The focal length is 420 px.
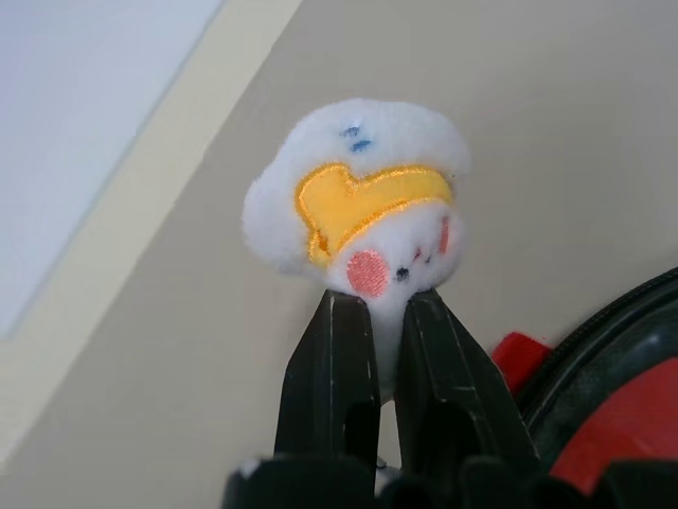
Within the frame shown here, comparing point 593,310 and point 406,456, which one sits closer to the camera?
point 406,456

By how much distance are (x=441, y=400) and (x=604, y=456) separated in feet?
0.24

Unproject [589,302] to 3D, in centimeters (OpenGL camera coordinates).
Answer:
(7.7, -1.4, -12.7)

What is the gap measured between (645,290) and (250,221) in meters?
0.11

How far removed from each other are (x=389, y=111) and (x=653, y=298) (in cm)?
8.8

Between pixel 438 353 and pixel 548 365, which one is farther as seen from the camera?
pixel 548 365

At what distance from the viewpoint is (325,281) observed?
3.48 inches

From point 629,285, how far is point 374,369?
0.10 m

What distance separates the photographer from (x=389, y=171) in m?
0.09

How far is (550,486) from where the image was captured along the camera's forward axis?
0.05 m

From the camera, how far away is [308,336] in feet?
0.25

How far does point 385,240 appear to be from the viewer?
0.269 feet

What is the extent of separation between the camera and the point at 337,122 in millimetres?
90

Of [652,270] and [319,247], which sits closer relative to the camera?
[319,247]

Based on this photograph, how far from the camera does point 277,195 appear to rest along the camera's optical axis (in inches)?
3.66

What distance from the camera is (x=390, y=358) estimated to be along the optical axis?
8.3cm

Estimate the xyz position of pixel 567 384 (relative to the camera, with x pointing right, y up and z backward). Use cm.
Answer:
(6.2, -3.5, -11.3)

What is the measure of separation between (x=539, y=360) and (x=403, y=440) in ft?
0.22

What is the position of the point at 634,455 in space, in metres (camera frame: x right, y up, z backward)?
(0.072, -0.049, -0.101)

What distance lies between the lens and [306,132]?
91 millimetres
